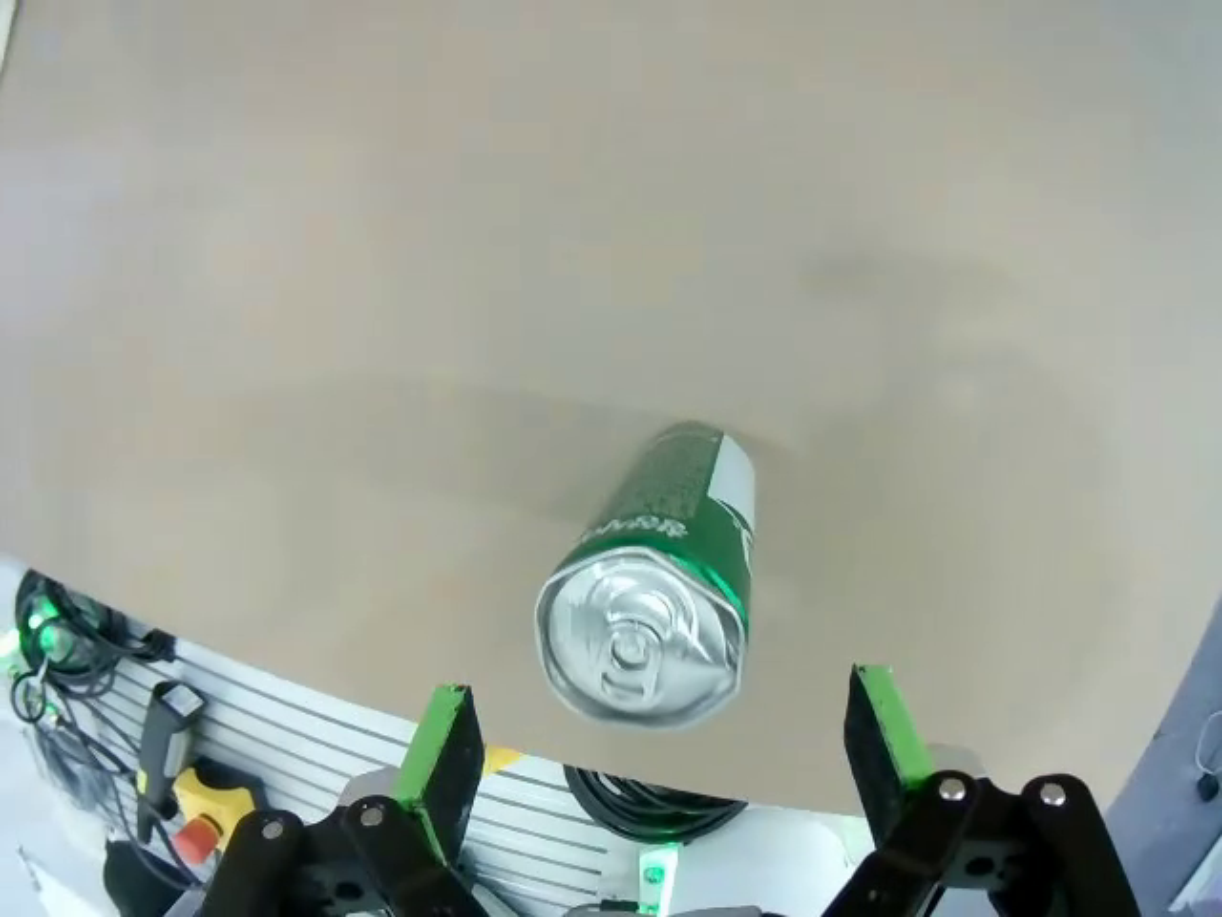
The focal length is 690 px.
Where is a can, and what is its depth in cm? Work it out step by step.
Position in the image: (642, 619)
Endpoints: (557, 567), (750, 579)
Span in pixels = √((750 - 557)² + (579 - 567)²) = 193 px
Actual span ≈ 4.8 cm
Distance = focal length × actual span / span in pixels = 690 × 4.8 / 193 = 17.2 cm
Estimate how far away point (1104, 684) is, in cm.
25.4
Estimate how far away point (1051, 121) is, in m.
0.199
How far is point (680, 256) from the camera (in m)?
0.241
